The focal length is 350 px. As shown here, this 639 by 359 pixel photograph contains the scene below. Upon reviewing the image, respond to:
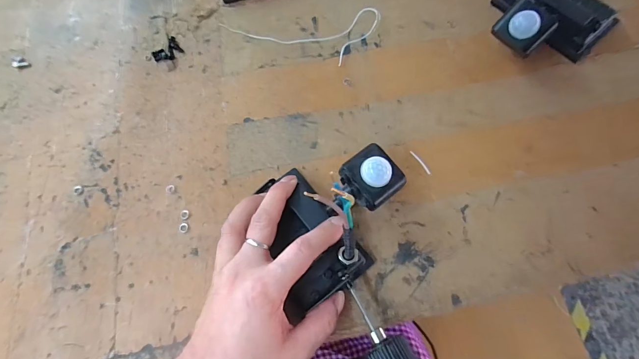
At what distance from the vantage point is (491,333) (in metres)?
1.00

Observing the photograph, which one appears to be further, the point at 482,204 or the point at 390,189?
the point at 482,204

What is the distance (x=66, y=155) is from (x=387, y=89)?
0.32 m

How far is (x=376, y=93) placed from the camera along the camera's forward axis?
349mm

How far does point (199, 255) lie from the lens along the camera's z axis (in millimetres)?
296

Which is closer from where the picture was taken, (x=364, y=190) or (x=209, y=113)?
(x=364, y=190)

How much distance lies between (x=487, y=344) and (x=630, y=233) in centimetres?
81.0

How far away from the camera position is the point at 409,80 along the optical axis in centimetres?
35.2

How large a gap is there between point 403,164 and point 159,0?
0.33 meters

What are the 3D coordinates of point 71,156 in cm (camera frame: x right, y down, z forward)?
(-23.6, -2.2, 31.9)

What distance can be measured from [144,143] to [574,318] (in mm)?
1268

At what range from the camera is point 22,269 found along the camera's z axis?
0.930 feet

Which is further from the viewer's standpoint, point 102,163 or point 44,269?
point 102,163

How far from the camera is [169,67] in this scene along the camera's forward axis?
35.5cm

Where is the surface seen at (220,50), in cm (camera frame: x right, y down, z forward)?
(-10.6, -13.8, 36.5)

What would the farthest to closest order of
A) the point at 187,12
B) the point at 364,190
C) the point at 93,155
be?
1. the point at 187,12
2. the point at 93,155
3. the point at 364,190

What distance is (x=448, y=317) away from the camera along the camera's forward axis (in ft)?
3.22

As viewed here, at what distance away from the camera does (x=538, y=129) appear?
0.33 m

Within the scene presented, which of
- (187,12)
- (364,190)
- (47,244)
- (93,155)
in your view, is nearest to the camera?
(364,190)

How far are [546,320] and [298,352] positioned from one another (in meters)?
1.07

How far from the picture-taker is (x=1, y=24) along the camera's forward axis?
0.37 meters

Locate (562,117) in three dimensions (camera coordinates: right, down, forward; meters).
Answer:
(0.230, -0.060, 0.339)

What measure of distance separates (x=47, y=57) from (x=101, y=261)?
0.772 feet
